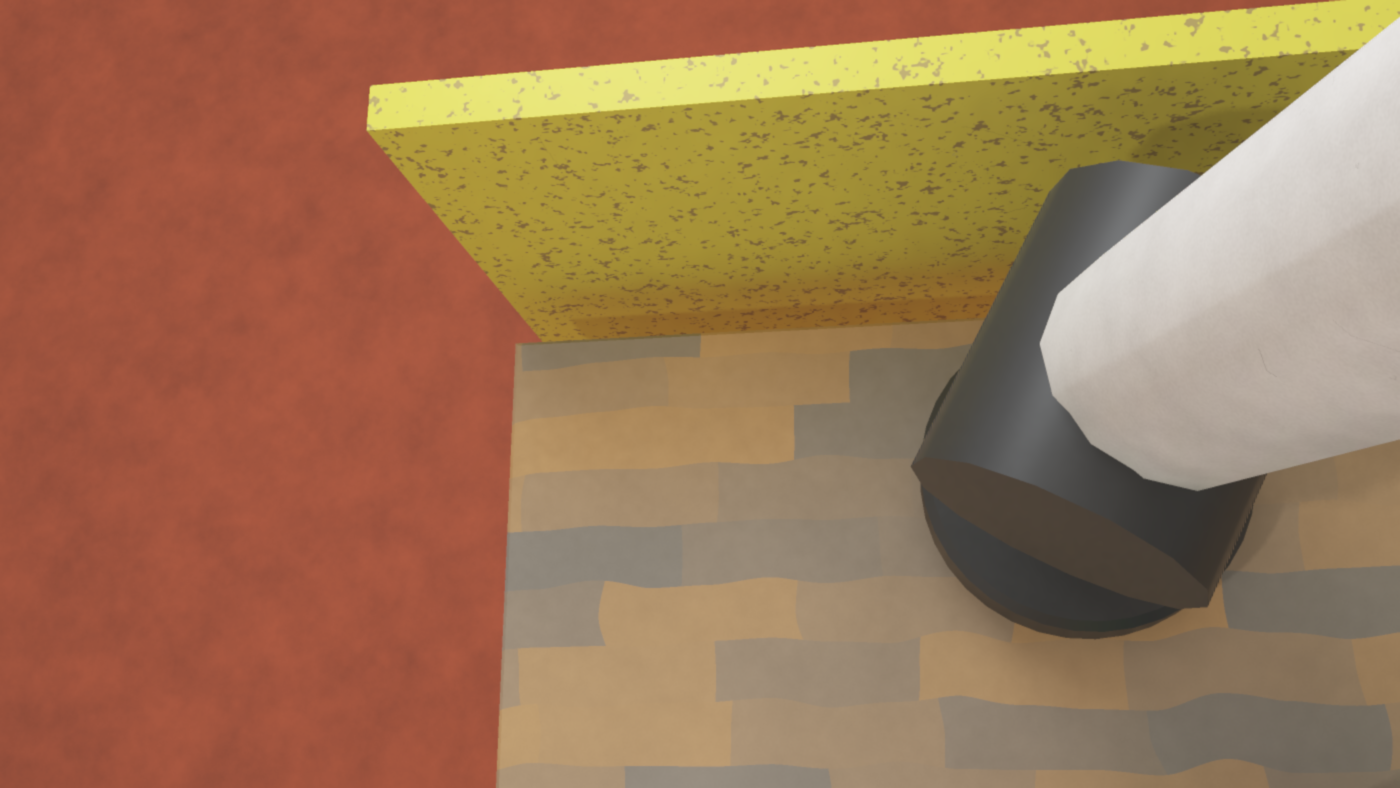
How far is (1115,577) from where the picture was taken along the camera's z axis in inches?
18.21

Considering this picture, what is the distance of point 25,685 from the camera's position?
144.6 centimetres

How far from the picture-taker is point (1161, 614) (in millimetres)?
549

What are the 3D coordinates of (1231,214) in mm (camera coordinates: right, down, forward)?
(118, -40, 290)

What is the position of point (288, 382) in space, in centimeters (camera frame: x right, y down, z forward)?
(-47.3, -1.3, 150.4)

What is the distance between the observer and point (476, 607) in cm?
139.0

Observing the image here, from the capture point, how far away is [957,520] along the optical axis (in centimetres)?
57.1

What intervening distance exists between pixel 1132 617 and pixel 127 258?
1.39 meters

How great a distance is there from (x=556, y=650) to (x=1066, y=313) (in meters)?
0.32

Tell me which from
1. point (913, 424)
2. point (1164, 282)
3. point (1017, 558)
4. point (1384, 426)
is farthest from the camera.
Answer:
point (913, 424)

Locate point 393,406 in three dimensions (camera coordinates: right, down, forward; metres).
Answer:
(-0.345, 0.014, 1.474)

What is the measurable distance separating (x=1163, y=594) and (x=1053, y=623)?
0.11 m

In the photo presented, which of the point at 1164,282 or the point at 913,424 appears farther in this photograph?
the point at 913,424

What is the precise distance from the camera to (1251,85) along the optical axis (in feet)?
1.59

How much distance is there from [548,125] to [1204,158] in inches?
10.61

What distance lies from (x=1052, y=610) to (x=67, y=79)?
61.59 inches

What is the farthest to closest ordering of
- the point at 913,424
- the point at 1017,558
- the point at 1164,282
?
1. the point at 913,424
2. the point at 1017,558
3. the point at 1164,282

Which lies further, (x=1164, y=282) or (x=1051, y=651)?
(x=1051, y=651)

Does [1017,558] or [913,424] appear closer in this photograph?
[1017,558]

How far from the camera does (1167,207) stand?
0.34 meters

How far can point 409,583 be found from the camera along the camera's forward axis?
140.9 centimetres

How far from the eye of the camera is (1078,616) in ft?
1.81

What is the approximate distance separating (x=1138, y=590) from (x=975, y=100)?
191mm
